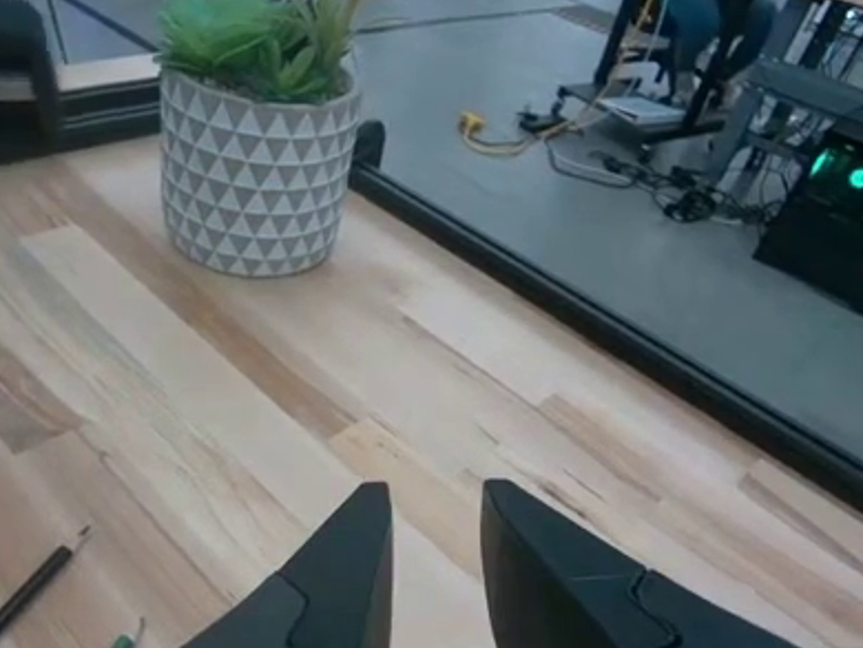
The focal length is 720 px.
If the potted plant at (260, 91) were picked up and set down at the dark slim stick at (38, 580), which way would it have moved across the image: left or right?
(A) left
(B) right
Answer:
(A) left
which way does the potted plant at (260, 91) move in the image to get to the dark slim stick at (38, 580), up or down?
(A) down
(B) up
Answer:
(A) down
